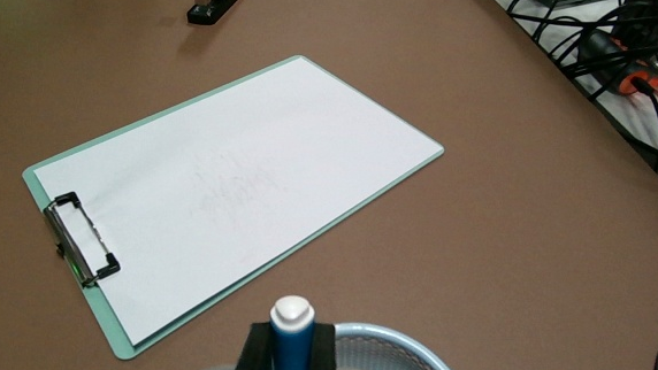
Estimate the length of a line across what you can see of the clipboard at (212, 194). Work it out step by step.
Physical size ≈ 29.5 cm
Opposite edges: (87, 259), (380, 107)
Apparent size = √((380 - 87)² + (259 - 107)²) = 330 px
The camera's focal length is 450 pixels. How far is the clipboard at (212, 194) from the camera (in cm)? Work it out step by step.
Distance = focal length × physical size / apparent size = 450 × 29.5 / 330 = 40.2 cm
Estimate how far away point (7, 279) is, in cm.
31.2
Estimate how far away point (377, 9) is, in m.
0.610
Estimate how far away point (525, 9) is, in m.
0.622
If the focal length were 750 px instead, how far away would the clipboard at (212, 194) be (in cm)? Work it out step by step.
Distance = focal length × physical size / apparent size = 750 × 29.5 / 330 = 67.0 cm
